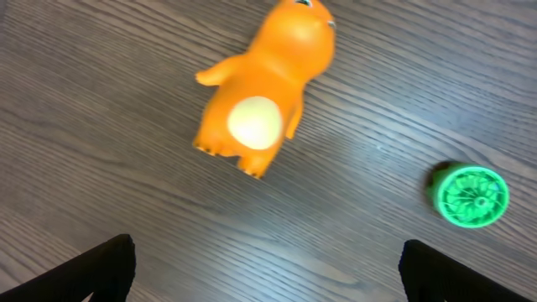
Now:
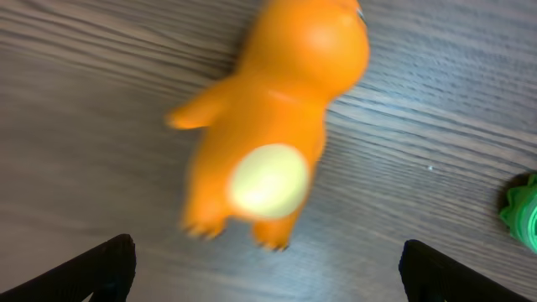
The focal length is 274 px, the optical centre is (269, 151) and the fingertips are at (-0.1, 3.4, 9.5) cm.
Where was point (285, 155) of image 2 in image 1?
[267, 105]
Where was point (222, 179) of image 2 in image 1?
[224, 116]
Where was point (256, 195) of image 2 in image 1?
[244, 130]
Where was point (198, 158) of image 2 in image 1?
[211, 103]
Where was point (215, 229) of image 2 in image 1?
[212, 149]
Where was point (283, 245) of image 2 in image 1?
[258, 174]
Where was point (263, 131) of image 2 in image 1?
[256, 87]
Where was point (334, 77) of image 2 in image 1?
[309, 61]
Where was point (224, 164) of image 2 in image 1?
[227, 105]
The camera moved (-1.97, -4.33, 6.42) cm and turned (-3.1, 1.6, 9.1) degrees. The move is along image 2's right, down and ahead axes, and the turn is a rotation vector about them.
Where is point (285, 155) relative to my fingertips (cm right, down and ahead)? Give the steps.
In image 1: (267, 105)
Lens distortion: small
With the camera's turn undone = (267, 105) rotated by (3.1, -1.6, -9.1) degrees = (251, 91)
Shift in y = 91 - 155 = -64 px
Pixels from centre = 91 - 151 = -60 px
Depth = (focal length * move down - pixels from centre * move ahead) / shift = (274 * (-4.33) - (-60) * 6.42) / (-64) = (-1186.42 - (-385.2)) / (-64) = -801.22 / (-64) = 12.5 cm
Right of the camera = (x - centre x) * depth / focal length = (285 - 269) * 12.5 / 274 = 0.7 cm
Down from the camera = (y - centre y) * depth / focal length = (155 - 151) * 12.5 / 274 = 0.2 cm
Offset = (right, down, depth) - fingertips = (0.7, 0.2, 12.5) - (-0.1, 3.4, 9.5) = (0.8, -3.2, 3.0) cm
Is that point where the fingertips would close? no
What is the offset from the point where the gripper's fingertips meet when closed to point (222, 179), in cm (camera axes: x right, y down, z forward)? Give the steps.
In image 1: (224, 116)
Lens distortion: small
With the camera's turn undone = (224, 116) rotated by (3.1, -1.6, -9.1) degrees = (210, 109)
Shift in y = 109 - 179 = -70 px
Pixels from centre = 109 - 151 = -42 px
Depth = (focal length * move down - pixels from centre * move ahead) / shift = (274 * (-4.33) - (-42) * 6.42) / (-70) = (-1186.42 - (-269.64)) / (-70) = -916.78 / (-70) = 13.1 cm
Right of the camera = (x - centre x) * depth / focal length = (222 - 269) * 13.1 / 274 = -2.2 cm
Down from the camera = (y - centre y) * depth / focal length = (179 - 151) * 13.1 / 274 = 1.3 cm
Offset = (right, down, depth) - fingertips = (-2.2, 1.3, 13.1) - (-0.1, 3.4, 9.5) = (-2.1, -2.1, 3.6) cm
Is that point where the fingertips would close? no
